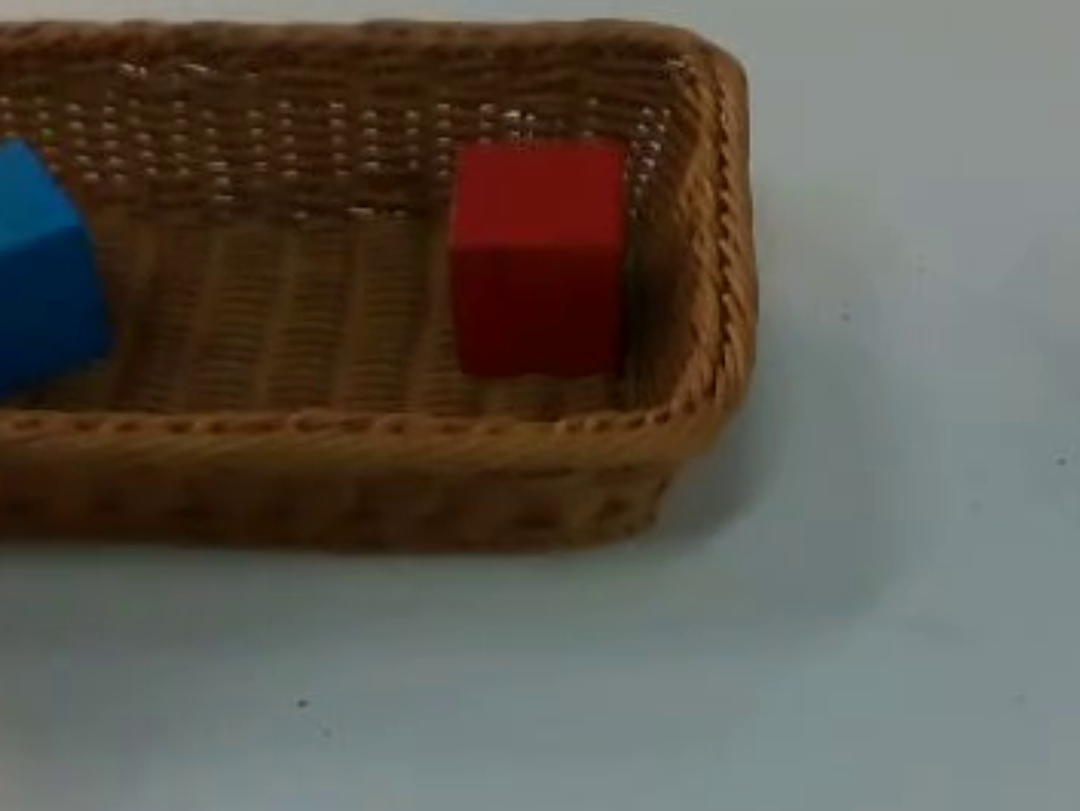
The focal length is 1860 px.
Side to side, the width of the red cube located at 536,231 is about 49 mm.
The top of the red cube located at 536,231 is 63 mm above the work surface.
